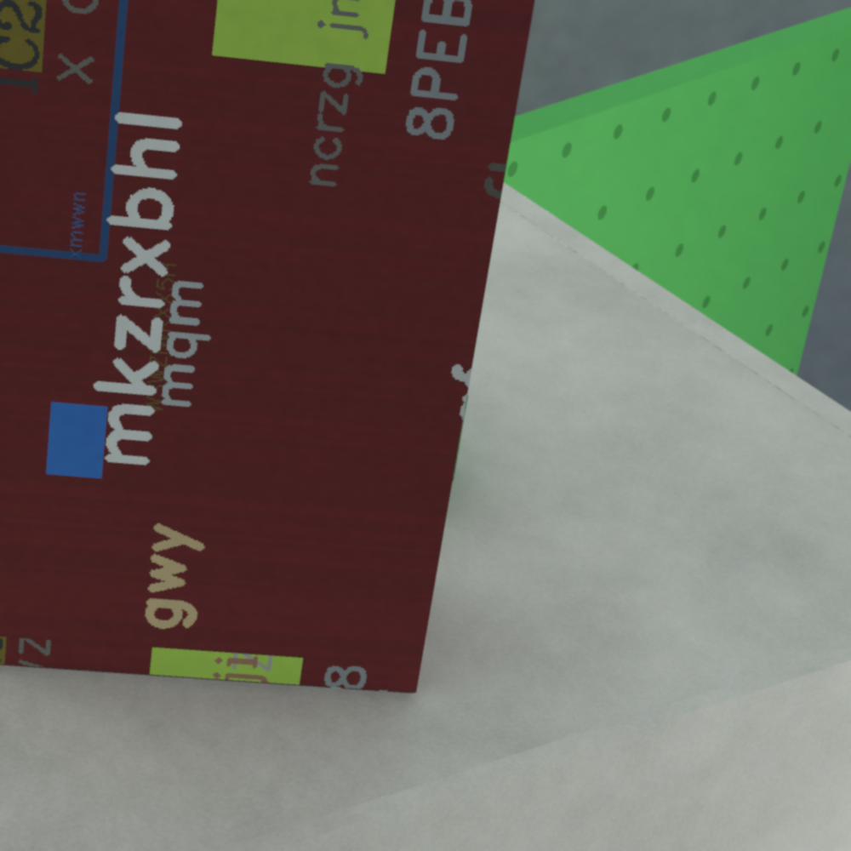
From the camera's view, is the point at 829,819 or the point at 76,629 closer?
the point at 76,629

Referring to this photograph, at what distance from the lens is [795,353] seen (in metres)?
1.436

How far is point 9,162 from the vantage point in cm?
37.8

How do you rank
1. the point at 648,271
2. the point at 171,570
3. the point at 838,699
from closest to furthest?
the point at 171,570
the point at 838,699
the point at 648,271

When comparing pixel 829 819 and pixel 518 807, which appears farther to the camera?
pixel 829 819

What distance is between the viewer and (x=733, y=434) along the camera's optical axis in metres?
0.556

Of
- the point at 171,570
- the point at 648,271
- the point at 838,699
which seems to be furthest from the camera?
the point at 648,271

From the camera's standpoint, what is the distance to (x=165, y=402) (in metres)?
0.403

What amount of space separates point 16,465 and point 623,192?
0.794m

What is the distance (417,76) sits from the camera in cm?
37.6

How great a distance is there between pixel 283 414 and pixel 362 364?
0.057 feet

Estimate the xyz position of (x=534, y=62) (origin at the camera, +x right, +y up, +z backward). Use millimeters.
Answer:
(144, 477, -2932)

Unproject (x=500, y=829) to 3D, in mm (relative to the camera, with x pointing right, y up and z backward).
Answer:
(14, -78, -429)

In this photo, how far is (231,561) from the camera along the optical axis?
42.0 centimetres

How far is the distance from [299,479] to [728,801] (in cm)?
12.6

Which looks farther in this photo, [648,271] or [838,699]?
[648,271]

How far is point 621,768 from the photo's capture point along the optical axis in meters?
0.443

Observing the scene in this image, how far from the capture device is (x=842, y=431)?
0.565 meters

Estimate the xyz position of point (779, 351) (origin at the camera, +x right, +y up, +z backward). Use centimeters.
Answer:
(22.4, 4.7, -141.4)

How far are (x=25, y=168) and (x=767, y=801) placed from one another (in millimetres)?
214

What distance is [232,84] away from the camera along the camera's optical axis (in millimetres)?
374

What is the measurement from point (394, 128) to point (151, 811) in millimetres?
128

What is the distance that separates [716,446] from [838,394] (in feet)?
9.211
